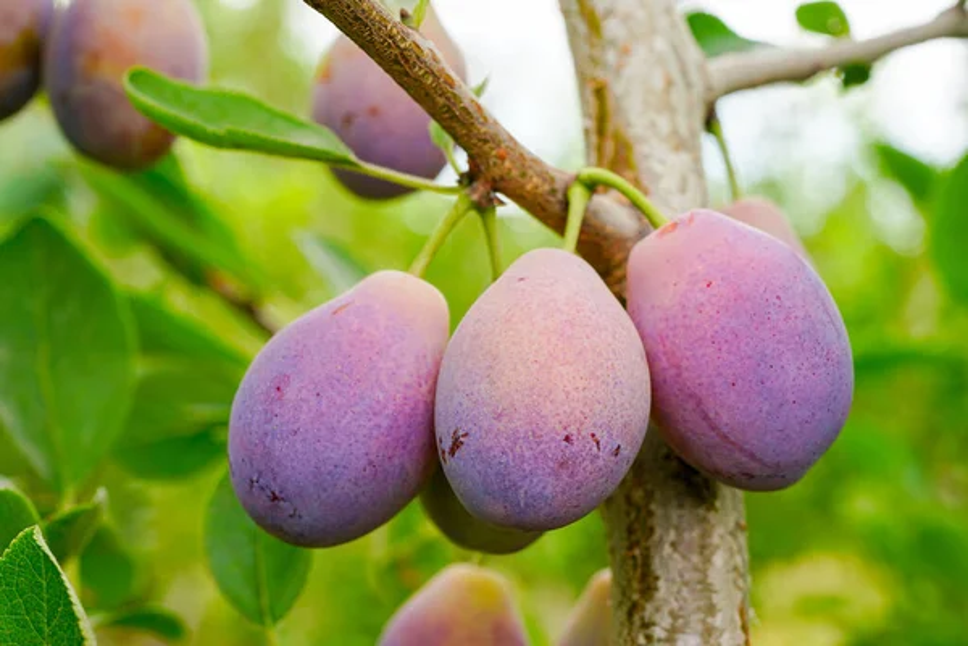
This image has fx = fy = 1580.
* **the plum at column 541, row 394 est. width:** 39mm
* **more remote of the green leaf at column 233, row 120 and the plum at column 541, row 394:** the green leaf
* **the green leaf at column 233, row 120 maximum length:** 53mm
